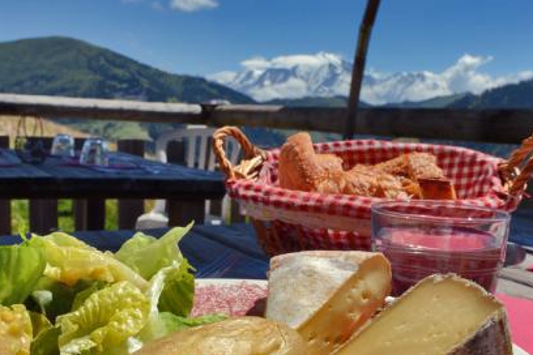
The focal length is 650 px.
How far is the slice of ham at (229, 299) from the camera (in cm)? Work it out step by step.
Endpoints: (194, 296), (265, 297)
Real size ≈ 3.9 cm
Size in pixels = sqrt((265 - 194)^2 + (297 - 296)^2) = 71 px
Depth = focal length * real size / size in pixels = 650 * 3.9 / 71 = 35.7 cm
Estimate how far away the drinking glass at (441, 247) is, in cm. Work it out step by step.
Endpoints: (371, 247), (507, 247)
Real size ≈ 7.7 cm
Size in pixels = 507 - 371 = 136 px
Depth = focal length * real size / size in pixels = 650 * 7.7 / 136 = 36.8 cm
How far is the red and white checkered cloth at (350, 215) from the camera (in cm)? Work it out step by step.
Endpoints: (247, 215), (521, 194)
Real size ≈ 20.4 cm
Size in pixels = sqrt((521 - 247)^2 + (215 - 194)^2) = 275 px
Depth = focal length * real size / size in pixels = 650 * 20.4 / 275 = 48.2 cm
